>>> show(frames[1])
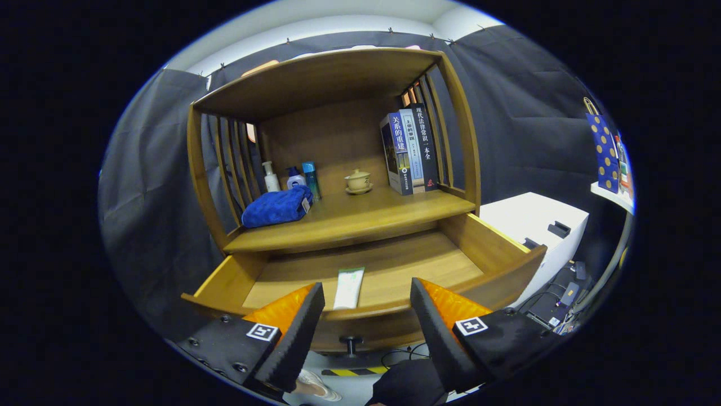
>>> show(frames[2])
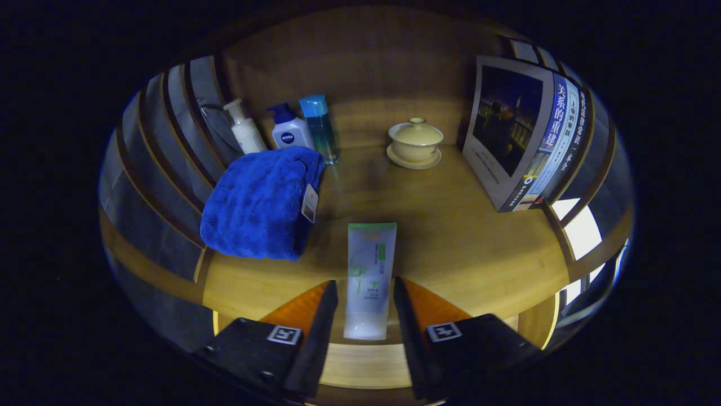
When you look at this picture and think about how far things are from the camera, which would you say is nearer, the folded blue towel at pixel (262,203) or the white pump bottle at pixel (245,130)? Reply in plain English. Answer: The folded blue towel, by the look of it.
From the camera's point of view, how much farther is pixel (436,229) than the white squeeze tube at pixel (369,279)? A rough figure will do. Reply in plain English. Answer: The gap is 6 centimetres.
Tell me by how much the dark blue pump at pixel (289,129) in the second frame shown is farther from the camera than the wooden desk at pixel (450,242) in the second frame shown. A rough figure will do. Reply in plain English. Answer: By about 7 centimetres.
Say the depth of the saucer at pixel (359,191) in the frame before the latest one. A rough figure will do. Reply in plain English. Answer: About 62 centimetres.
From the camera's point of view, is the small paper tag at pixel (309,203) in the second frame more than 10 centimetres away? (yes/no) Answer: Yes.
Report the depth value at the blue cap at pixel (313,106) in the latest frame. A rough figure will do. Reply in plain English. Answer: The camera is 25 centimetres from the blue cap at pixel (313,106) in the latest frame.
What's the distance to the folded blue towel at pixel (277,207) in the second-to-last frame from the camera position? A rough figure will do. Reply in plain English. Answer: It's 44 centimetres away.
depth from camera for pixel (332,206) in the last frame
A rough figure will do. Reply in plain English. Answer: I'd say 28 centimetres.
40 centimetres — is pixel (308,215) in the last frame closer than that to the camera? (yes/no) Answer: Yes.
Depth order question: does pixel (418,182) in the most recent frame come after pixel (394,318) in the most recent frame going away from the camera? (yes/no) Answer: Yes.
